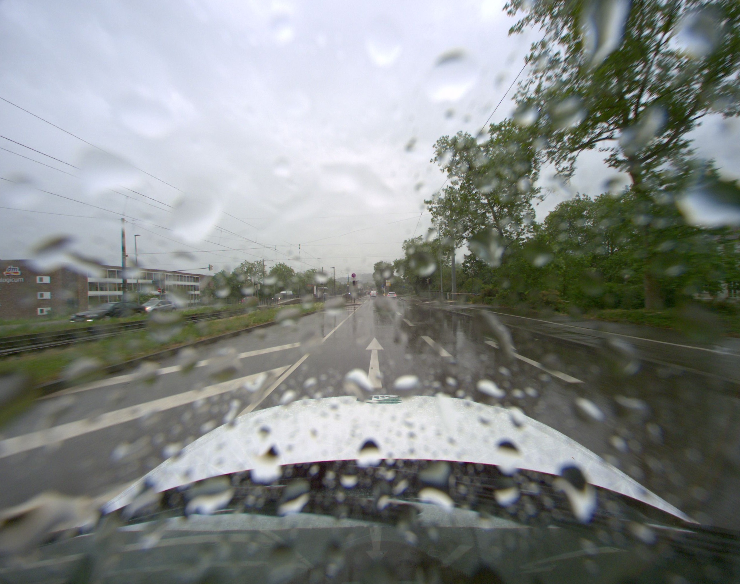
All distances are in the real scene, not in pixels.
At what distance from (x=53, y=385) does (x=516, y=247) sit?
22.4 meters

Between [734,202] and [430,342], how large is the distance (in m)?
10.6

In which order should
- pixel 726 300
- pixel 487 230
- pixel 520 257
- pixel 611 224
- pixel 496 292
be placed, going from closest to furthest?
pixel 726 300, pixel 611 224, pixel 520 257, pixel 487 230, pixel 496 292

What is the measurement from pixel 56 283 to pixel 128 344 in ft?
351

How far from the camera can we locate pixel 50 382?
4.69 meters

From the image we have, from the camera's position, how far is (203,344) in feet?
27.3

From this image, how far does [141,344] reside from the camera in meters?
7.32

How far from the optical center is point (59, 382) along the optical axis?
15.6ft

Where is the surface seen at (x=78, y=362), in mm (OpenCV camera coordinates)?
(-5974, 1435, 5842)

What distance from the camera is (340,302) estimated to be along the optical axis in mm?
35072

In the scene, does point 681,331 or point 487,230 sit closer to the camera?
point 681,331

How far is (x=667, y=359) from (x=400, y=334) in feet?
21.9

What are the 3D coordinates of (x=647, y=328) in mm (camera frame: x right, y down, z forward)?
(9007, 1178, 8855)

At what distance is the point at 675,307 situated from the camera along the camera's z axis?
9022mm

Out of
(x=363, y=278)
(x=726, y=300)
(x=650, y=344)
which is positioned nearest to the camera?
(x=650, y=344)

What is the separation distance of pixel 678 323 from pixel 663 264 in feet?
9.60

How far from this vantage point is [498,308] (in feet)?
66.4

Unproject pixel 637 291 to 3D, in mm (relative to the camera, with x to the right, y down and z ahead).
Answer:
(10631, -29, 10830)

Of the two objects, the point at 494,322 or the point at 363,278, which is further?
the point at 363,278

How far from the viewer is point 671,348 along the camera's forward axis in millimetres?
5973

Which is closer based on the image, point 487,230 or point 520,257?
point 520,257

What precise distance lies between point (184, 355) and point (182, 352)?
0.18m

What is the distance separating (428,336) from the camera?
921 cm
